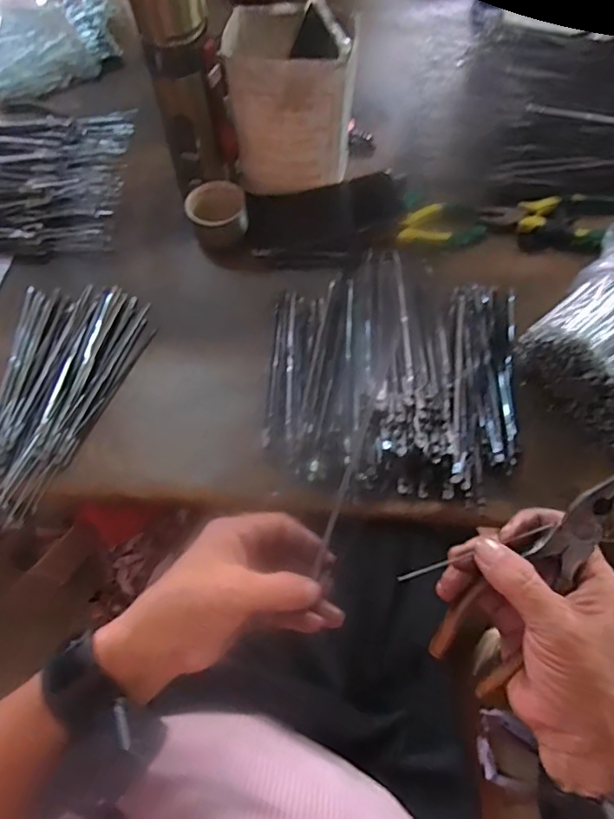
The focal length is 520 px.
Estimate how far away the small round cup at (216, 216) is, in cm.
57.3
